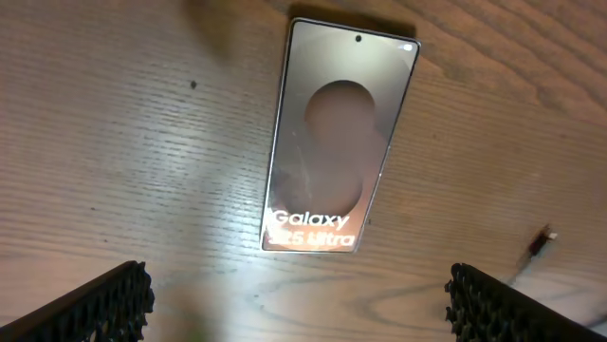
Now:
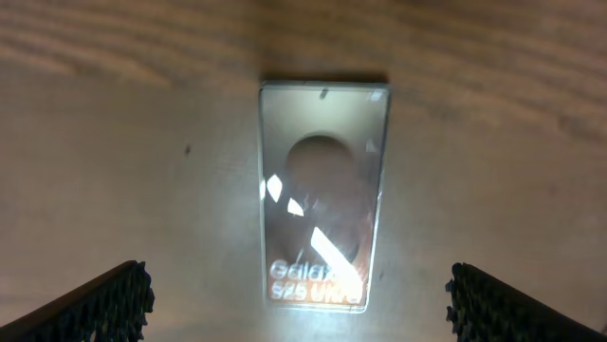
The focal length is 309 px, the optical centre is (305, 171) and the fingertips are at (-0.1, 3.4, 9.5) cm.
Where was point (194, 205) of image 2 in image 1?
[194, 148]
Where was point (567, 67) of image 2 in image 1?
[555, 44]
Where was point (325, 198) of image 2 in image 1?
[339, 148]
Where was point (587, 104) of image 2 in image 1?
[559, 78]
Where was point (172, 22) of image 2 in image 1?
out of view
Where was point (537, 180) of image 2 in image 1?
[508, 141]
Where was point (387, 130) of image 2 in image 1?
[408, 85]
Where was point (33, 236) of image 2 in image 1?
out of view
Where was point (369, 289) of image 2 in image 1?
[361, 235]
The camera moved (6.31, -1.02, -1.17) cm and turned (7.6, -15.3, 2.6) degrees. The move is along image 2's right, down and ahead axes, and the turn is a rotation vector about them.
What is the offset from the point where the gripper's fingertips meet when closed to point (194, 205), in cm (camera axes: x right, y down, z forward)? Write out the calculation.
Same point in image 1: (194, 148)
Lens distortion: small
Without the rotation = (194, 148) rotated by (-7.6, 15.3, -2.6) degrees = (281, 192)
Disparity in x = 281 - 194 = 87 px
Pixels from centre = 281 - 305 = -24 px
Depth = (focal length × move right - pixels from centre × move ahead) / disparity = (309 × 6.31 - (-24) × (-1.17)) / 87 = (1949.79 - 28.08) / 87 = 1921.71 / 87 = 22.1 cm
Right of the camera = (x - centre x) × depth / focal length = (194 - 305) × 22.1 / 309 = -7.9 cm
Down from the camera = (y - centre y) × depth / focal length = (205 - 171) × 22.1 / 309 = 2.4 cm
From the fingertips = (right, down, depth) - fingertips = (-7.9, 2.4, 22.1) - (-0.1, 3.4, 9.5) = (-7.8, -1.0, 12.6) cm
Is that point where the fingertips would close? no
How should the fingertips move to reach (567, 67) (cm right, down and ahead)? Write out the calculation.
Same point in image 1: (555, 44)
Lens distortion: small
Without the rotation = (555, 44) rotated by (-7.6, 15.3, -2.6) degrees = (704, 43)
Disparity in x = 704 - 567 = 137 px
Pixels from centre = 704 - 305 = 399 px
Depth = (focal length × move right - pixels from centre × move ahead) / disparity = (309 × 6.31 - 399 × (-1.17)) / 137 = (1949.79 - (-466.83)) / 137 = 2416.62 / 137 = 17.6 cm
Right of the camera ≈ 15.1 cm
Down from the camera ≈ -6.0 cm
From the fingertips = (right, down, depth) - fingertips = (15.1, -6.0, 17.6) - (-0.1, 3.4, 9.5) = (15.2, -9.4, 8.1) cm
Is that point where the fingertips would close? no
